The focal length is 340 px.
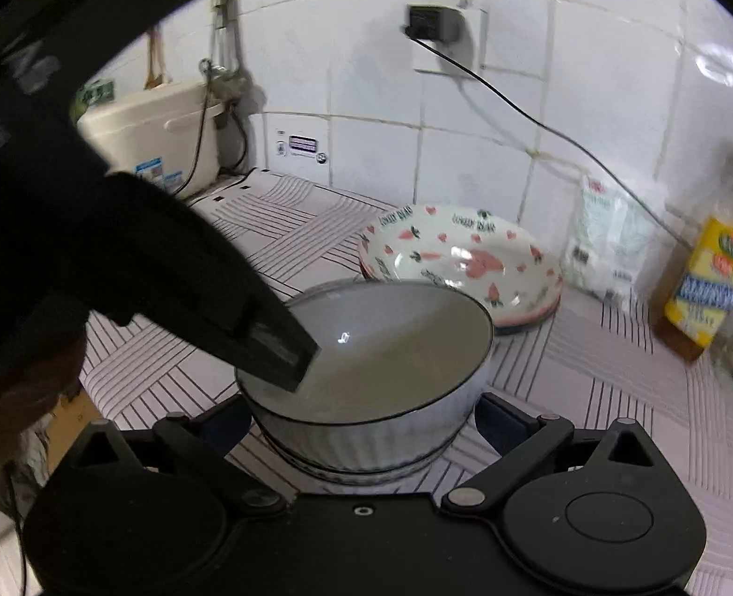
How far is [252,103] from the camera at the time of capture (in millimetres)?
537

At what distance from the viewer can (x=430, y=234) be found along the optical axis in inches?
14.98

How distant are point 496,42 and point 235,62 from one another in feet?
1.48

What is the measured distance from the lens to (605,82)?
0.829ft

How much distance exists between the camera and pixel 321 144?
517mm

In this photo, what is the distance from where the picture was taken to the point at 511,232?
364 millimetres

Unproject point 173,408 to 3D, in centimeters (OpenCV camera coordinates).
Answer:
(-15.0, 8.4, 23.0)

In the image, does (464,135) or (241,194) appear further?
(241,194)

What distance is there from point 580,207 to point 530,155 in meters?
0.09

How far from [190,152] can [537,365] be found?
0.57 m

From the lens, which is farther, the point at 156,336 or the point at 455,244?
the point at 455,244

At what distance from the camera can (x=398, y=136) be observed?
1.451ft

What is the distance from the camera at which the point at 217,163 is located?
571 mm

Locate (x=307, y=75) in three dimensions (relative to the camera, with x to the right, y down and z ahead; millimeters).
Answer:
(-90, -346, 454)

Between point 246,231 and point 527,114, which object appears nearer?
point 527,114

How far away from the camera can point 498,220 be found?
375mm

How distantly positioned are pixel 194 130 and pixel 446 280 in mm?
466

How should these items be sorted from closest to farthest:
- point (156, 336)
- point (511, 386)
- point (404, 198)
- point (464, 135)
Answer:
point (511, 386)
point (156, 336)
point (464, 135)
point (404, 198)

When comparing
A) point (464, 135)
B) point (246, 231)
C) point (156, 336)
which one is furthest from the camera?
point (246, 231)

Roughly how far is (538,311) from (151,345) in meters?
0.34

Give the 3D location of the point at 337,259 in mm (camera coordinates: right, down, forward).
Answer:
(-32, -43, 386)

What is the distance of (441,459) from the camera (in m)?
0.21

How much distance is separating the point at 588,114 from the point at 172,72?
0.81m
